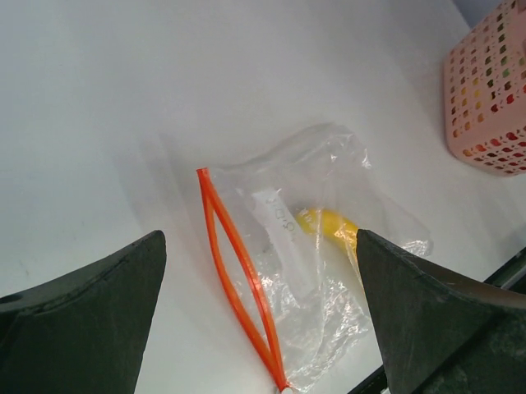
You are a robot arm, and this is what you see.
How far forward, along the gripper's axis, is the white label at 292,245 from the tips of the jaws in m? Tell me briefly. Roughly 0.094 meters.
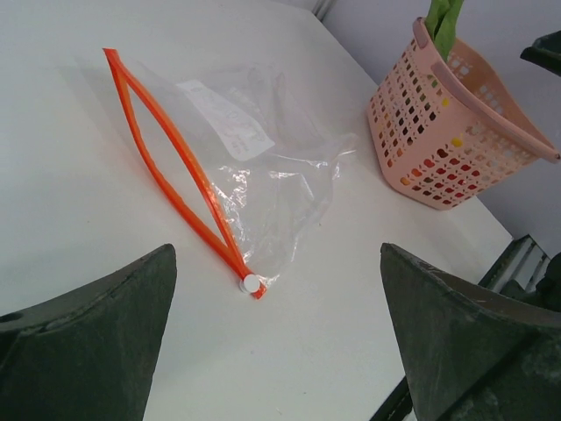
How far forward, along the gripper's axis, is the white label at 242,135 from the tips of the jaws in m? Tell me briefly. Roughly 0.179 meters.
